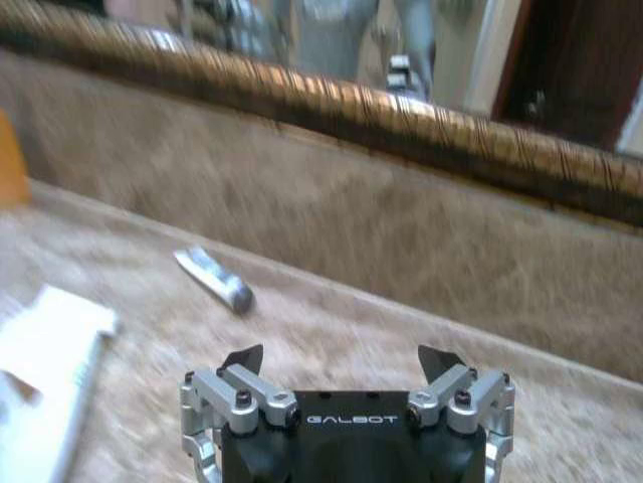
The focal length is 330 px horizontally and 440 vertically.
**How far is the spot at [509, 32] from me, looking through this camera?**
1.353m

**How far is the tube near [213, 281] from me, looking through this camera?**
0.358m

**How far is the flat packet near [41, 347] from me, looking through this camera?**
0.243m

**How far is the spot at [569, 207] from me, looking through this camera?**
0.352m

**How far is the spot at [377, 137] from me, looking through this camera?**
0.372m

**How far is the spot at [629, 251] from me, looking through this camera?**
0.351m

